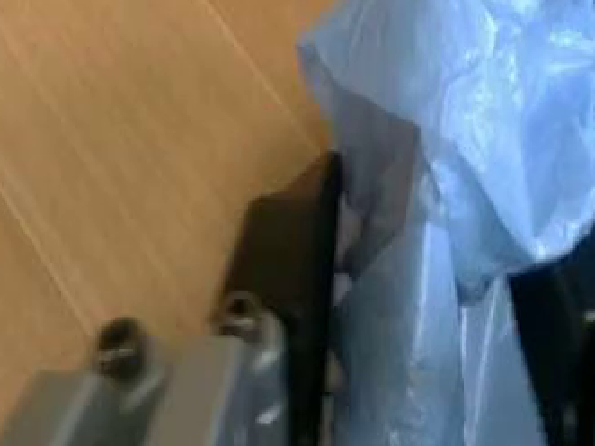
depth to the spot at (124, 155): 30.4 cm
the spot at (207, 33) camera range: 31.5 cm
camera range to the spot at (159, 267): 29.2 cm
the spot at (196, 4) camera range: 31.9 cm
the spot at (74, 99) depth from viewpoint: 31.2 cm
Distance (the spot at (207, 33), the spot at (74, 99)): 7.2 cm
